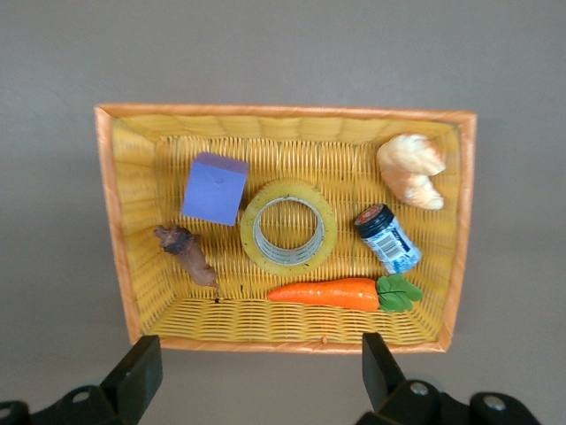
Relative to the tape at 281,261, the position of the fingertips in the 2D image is lower.
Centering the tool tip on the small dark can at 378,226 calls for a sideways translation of 0.119 m right.
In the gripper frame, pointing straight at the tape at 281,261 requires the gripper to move down.
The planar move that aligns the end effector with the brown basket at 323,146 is 0.059 m right and 0.111 m up.
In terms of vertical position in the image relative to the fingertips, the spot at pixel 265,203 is further up.
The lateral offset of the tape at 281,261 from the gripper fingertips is 0.009 m right.
